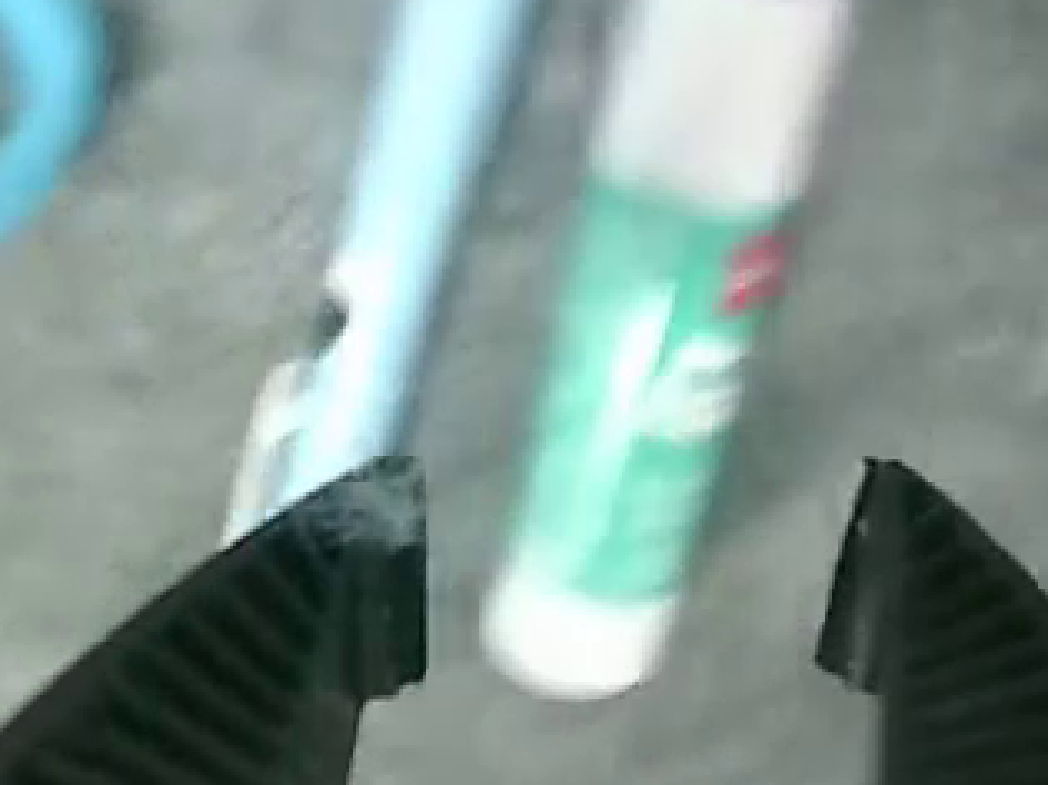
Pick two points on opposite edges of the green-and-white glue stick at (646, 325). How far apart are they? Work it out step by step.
Real size: about 2.1 cm
Endpoints: (556, 303), (749, 352)
Size in pixels = sqrt((749 - 556)^2 + (352 - 303)^2) = 199 px
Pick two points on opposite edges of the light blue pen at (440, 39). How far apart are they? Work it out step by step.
Real size: about 1.4 cm
Endpoints: (390, 26), (521, 61)
Size in pixels = sqrt((521 - 390)^2 + (61 - 26)^2) = 136 px
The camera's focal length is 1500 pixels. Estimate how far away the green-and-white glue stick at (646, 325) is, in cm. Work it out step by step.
Depth = focal length * real size / size in pixels = 1500 * 2.1 / 199 = 15.8 cm
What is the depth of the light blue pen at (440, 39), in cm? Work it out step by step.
Depth = focal length * real size / size in pixels = 1500 * 1.4 / 136 = 15.4 cm
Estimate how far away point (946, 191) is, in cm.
16.1
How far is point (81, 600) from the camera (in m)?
0.182
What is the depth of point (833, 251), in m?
0.164
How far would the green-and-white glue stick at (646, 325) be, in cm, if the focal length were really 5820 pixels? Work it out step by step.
Depth = focal length * real size / size in pixels = 5820 * 2.1 / 199 = 61.4 cm
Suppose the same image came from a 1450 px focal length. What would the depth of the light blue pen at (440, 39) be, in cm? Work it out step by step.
Depth = focal length * real size / size in pixels = 1450 * 1.4 / 136 = 14.9 cm
